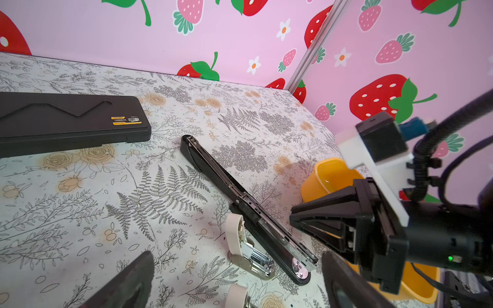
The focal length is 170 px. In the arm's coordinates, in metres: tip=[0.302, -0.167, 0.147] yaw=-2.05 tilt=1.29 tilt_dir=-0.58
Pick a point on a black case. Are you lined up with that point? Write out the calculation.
Black case: pixel (47, 122)
Spot straight below the gripper: below the picture
Offset right in the picture ≈ -0.225 m
Offset up in the picture ≈ 0.164 m
Picture right, in the arm's axes = (cos(yaw), sin(yaw)) = (cos(-2.05), sin(-2.05)) = (-0.461, -0.887)
Picture up, in the arm's axes = (-sin(yaw), cos(yaw)) = (0.887, -0.461)
Move = offset right × picture right + offset up × picture up = -0.225 × (-0.461, -0.887) + 0.164 × (0.887, -0.461) = (0.249, 0.124) m
Target = tip + move = (0.302, -0.167) + (0.249, 0.124) = (0.551, -0.043) m
Length of the move = √(0.249² + 0.124²) = 0.278 m
Lined up (within 0.02 m)? 0.278 ≥ 0.02, so no
